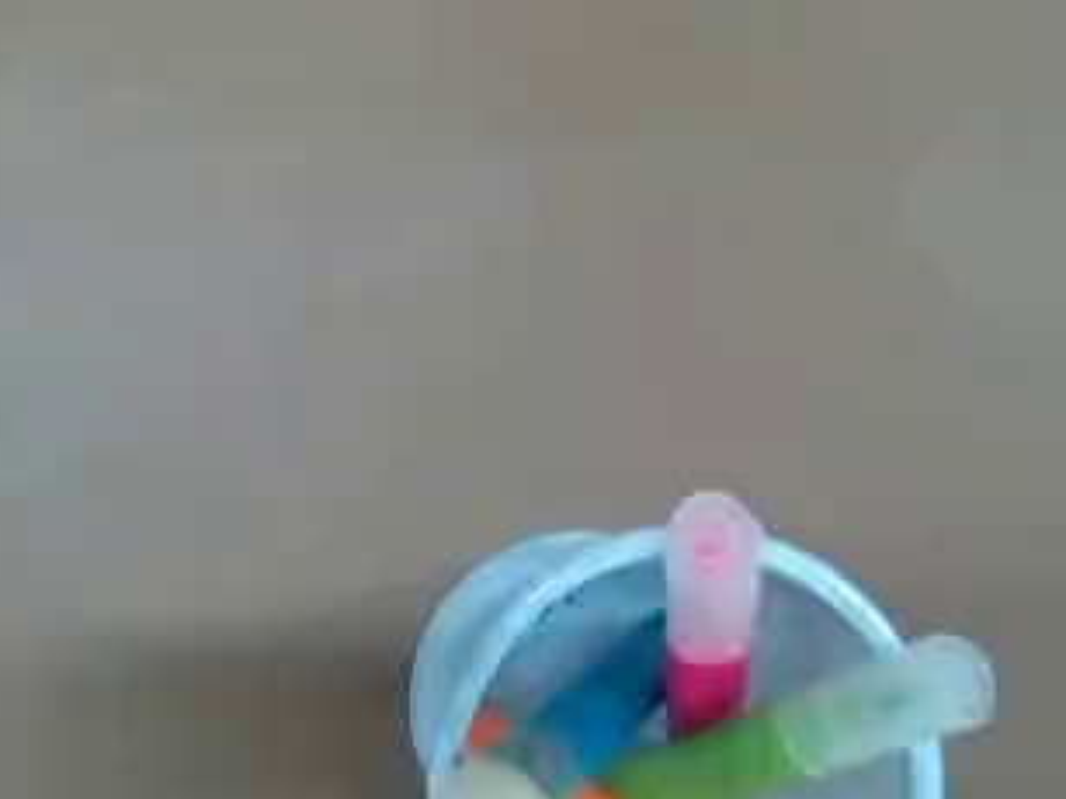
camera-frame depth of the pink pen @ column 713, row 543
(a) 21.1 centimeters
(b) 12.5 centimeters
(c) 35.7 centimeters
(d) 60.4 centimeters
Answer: a
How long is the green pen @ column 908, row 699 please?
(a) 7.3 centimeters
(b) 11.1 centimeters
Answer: a
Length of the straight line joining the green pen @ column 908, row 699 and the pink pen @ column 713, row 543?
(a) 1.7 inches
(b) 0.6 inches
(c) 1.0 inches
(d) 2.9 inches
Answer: a
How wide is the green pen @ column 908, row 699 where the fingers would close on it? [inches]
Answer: 0.6 inches.
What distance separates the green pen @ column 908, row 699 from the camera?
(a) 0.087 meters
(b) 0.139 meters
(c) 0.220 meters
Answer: c
